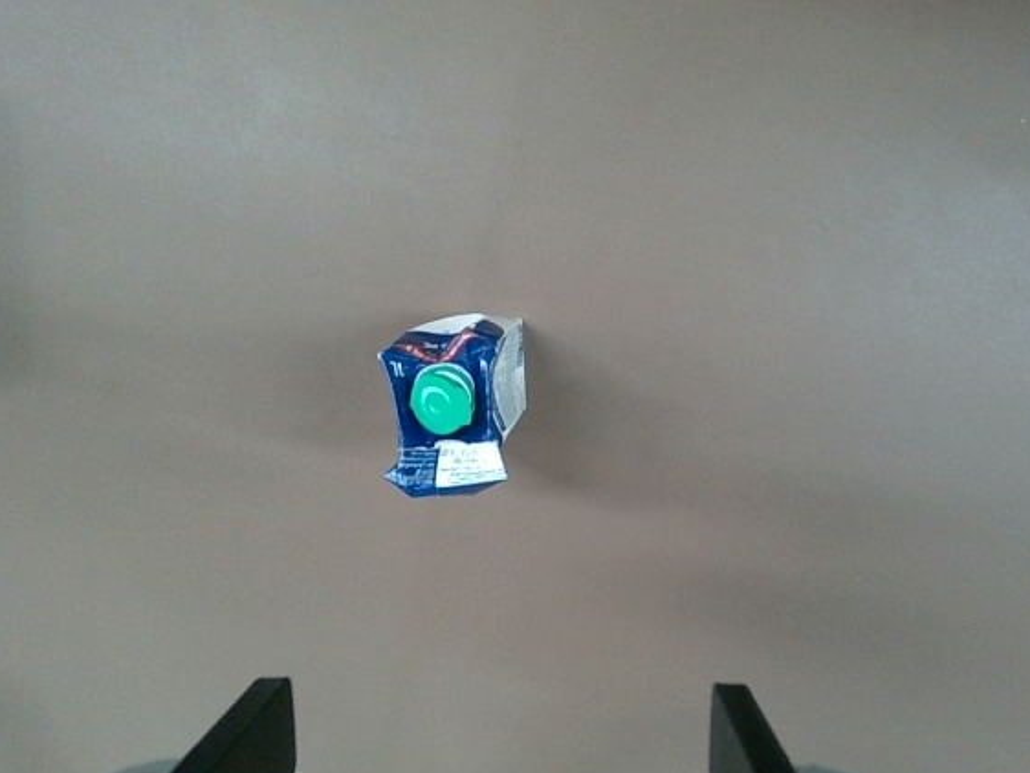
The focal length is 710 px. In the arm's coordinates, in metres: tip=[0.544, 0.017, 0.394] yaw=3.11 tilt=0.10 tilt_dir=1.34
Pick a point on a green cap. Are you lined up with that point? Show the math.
Green cap: pixel (444, 389)
Spot straight below the gripper: (546, 411)
Offset right in the image ≈ -0.044 m
Offset up in the image ≈ 0.046 m
Image right, in the arm's axes = (cos(yaw), sin(yaw)) = (cos(3.11), sin(3.11)) = (-1.000, 0.032)
Image up, in the arm's axes = (-sin(yaw), cos(yaw)) = (-0.032, -1.000)
Move = offset right × image right + offset up × image up = -0.044 × (-1.000, 0.032) + 0.046 × (-0.032, -1.000) = (0.043, -0.047) m
Target = tip + move = (0.544, 0.017) + (0.043, -0.047) = (0.587, -0.030) m
Distance to move = √(0.043² + (-0.047)²) = 0.064 m
Lined up (within 0.02 m)? 0.064 ≥ 0.02, so no
